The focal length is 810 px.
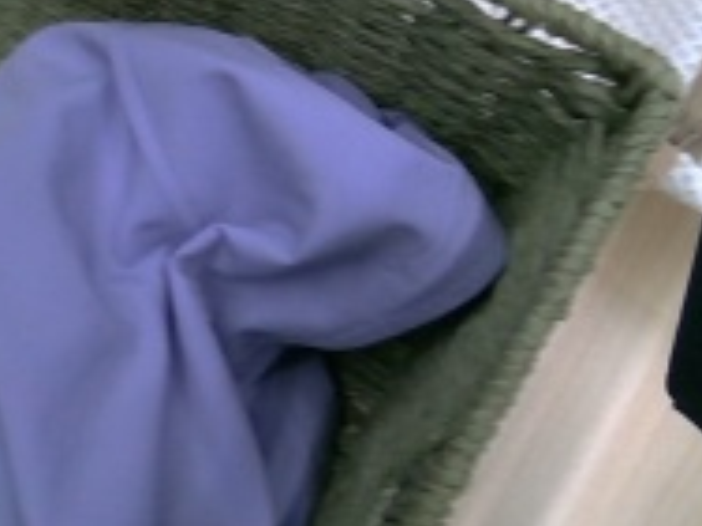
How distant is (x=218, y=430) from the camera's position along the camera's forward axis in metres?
0.187

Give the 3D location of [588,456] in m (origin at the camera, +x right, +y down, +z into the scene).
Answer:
(0.072, 0.060, 0.270)

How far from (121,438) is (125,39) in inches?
3.79

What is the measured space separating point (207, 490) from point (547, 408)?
0.129 m

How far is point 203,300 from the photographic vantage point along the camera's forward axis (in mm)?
198

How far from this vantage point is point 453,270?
184 mm

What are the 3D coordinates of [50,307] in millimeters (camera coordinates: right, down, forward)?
(-67, 10, 174)

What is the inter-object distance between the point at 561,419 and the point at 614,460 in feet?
0.065

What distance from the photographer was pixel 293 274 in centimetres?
19.2

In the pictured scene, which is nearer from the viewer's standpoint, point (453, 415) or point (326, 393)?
point (453, 415)

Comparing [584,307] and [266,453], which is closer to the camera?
[266,453]

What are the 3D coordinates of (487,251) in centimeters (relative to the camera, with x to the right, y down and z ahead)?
(2.9, -0.3, 18.5)

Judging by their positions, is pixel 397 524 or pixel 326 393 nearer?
pixel 397 524

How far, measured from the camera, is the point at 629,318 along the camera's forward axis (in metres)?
0.277

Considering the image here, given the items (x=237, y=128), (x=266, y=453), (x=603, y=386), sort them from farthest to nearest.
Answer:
(x=603, y=386), (x=266, y=453), (x=237, y=128)

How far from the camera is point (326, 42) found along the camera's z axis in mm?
211

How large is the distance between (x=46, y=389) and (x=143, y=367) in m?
0.023

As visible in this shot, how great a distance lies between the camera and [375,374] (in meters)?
0.249

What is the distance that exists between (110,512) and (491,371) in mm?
84

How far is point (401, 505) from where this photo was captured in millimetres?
152

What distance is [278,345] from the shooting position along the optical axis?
0.725 ft

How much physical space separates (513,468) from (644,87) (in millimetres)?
144

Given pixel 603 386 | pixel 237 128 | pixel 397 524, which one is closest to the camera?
pixel 397 524
